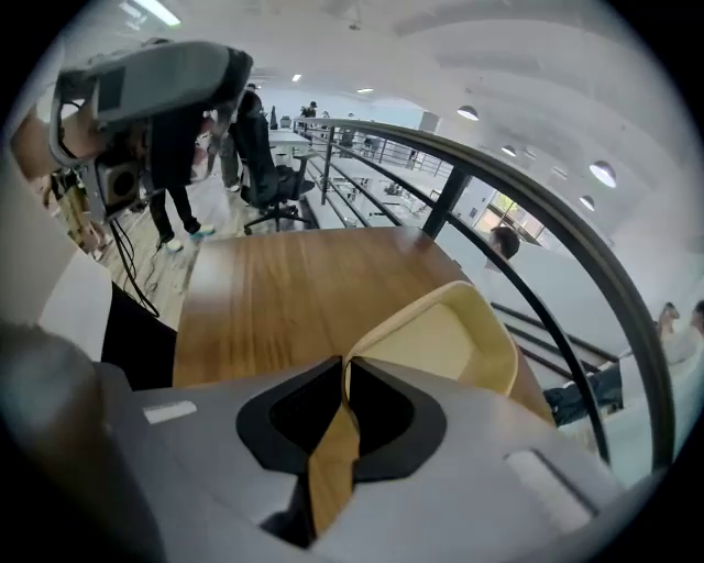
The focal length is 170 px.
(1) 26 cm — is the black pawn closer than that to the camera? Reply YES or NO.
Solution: I can't answer that: there isn't a black pawn in the photo.
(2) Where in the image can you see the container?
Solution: (462, 335)
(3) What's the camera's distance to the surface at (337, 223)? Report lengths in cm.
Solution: The camera is 152.0 cm from the surface at (337, 223).
